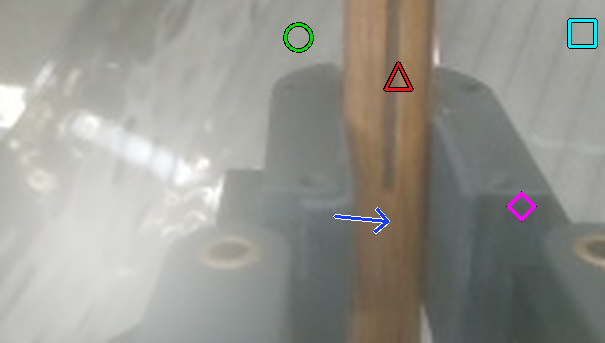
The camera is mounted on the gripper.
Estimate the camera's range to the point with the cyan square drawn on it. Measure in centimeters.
22.5 cm.

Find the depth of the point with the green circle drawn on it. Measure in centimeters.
I'd say 23.7 cm.

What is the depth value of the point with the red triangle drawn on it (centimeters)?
8.7 cm.

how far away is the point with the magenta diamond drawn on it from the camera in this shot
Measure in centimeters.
The depth is 7.4 cm.

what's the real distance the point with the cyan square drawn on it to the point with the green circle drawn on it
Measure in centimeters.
About 8.5 cm, straight-line.

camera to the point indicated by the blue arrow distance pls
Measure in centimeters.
Looks like 8.8 cm.

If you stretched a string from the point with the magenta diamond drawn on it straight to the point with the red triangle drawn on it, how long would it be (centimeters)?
That's roughly 2.1 cm.

